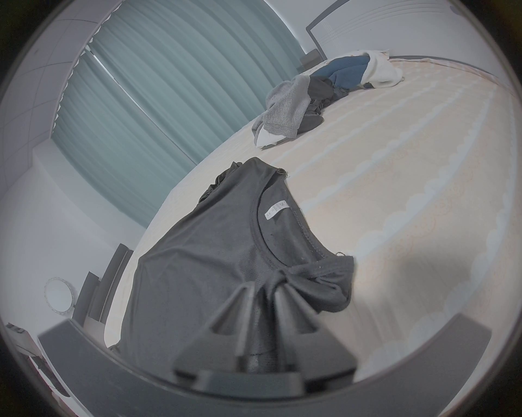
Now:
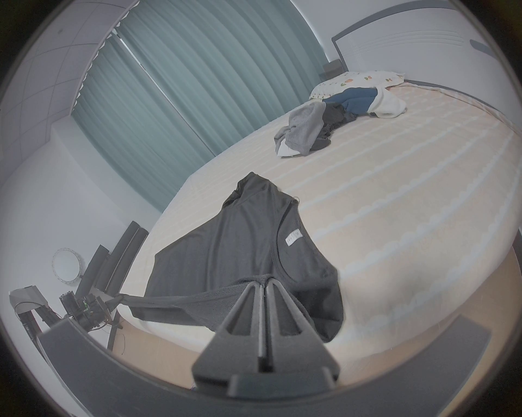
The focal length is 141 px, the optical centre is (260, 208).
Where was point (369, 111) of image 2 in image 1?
[363, 81]
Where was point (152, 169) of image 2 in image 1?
[134, 186]
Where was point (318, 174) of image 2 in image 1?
[315, 156]
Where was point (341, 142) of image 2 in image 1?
[337, 116]
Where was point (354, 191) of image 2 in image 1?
[384, 171]
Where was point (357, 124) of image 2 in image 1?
[351, 97]
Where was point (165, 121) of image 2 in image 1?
[143, 134]
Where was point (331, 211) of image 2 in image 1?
[356, 210]
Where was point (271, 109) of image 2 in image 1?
[251, 110]
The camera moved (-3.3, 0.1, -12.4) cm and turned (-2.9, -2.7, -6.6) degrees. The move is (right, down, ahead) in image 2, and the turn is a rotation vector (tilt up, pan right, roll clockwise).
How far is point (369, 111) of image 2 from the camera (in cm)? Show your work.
In image 1: (363, 81)
Lens distortion: too large to triangulate
Depth ≈ 33.9 cm
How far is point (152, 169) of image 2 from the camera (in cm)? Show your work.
In image 1: (134, 186)
Lens distortion: too large to triangulate
Depth ≈ 182.5 cm
